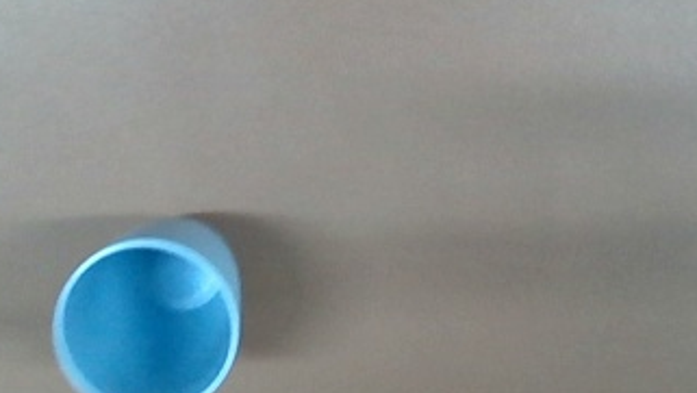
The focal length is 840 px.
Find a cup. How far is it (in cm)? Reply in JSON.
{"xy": [144, 328], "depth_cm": 43.9}
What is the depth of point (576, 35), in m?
0.460
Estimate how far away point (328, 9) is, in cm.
44.9
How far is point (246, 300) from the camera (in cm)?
46.9
